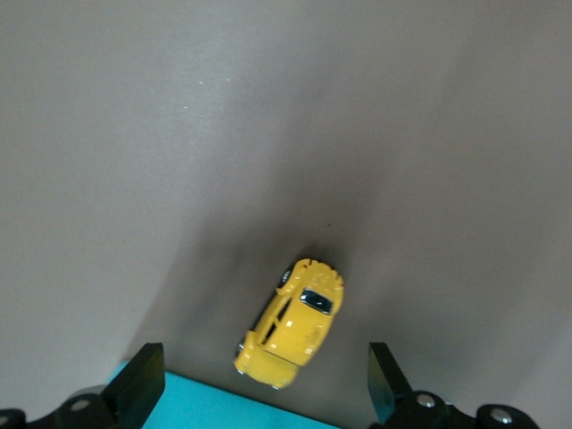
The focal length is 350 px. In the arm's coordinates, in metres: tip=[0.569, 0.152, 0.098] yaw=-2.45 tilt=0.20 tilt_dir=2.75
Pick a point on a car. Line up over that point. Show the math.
Car: at (293, 321)
Where the gripper would land: (262, 268)
Gap right in the image ≈ 0.019 m
Gap up in the image ≈ -0.022 m
Image right, in the arm's axes = (cos(yaw), sin(yaw)) = (cos(-2.45), sin(-2.45)) = (-0.770, -0.638)
Image up, in the arm's axes = (-sin(yaw), cos(yaw)) = (0.638, -0.770)
Move = gap right × image right + gap up × image up = 0.019 × (-0.770, -0.638) + (-0.022) × (0.638, -0.770) = (-0.029, 0.005) m
Goal = tip + move = (0.569, 0.152) + (-0.029, 0.005) = (0.540, 0.157) m
Length of the move = √((-0.029)² + 0.005²) = 0.029 m
Lined up to begin with (within 0.02 m)? 0.029 ≥ 0.02, so no
